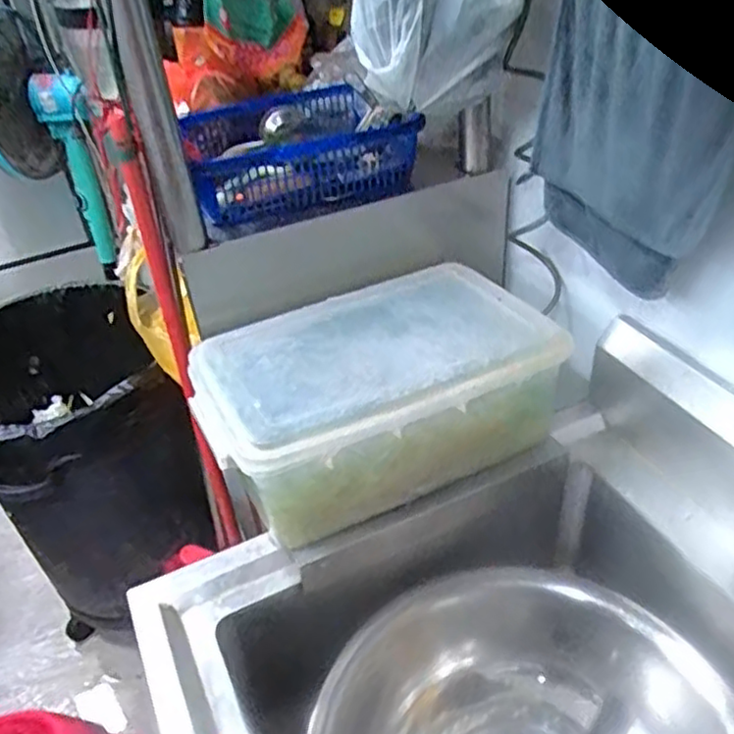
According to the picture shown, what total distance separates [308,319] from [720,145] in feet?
1.731

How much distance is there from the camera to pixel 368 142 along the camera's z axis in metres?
0.963

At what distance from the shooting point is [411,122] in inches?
38.00

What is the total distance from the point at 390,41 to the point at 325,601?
648 mm

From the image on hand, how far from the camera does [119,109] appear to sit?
82.6 cm

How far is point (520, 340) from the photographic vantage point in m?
0.841

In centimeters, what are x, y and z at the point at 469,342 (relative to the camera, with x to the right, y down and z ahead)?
(12.6, -3.0, 85.8)

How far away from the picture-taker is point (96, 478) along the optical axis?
134.7 cm

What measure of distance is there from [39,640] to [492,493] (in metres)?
1.372

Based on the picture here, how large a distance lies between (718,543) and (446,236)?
1.912 ft

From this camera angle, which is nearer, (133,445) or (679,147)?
(679,147)

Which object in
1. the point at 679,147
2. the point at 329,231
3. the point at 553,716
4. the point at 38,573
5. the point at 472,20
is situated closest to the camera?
the point at 679,147

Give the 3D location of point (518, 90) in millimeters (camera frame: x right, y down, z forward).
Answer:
(219, -400, 1010)

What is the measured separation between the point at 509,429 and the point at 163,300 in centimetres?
51.8

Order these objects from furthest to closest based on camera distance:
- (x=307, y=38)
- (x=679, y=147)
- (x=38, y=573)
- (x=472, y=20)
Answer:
1. (x=38, y=573)
2. (x=307, y=38)
3. (x=472, y=20)
4. (x=679, y=147)

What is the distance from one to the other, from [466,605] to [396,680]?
0.125 meters

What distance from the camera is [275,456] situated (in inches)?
29.27

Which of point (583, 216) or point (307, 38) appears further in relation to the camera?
point (307, 38)

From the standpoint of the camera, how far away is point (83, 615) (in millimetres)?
1654

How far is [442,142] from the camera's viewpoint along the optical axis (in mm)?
1067

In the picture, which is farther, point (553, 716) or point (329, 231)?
point (329, 231)

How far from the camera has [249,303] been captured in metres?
1.033

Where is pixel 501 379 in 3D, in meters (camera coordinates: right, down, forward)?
(0.158, 0.014, 0.816)
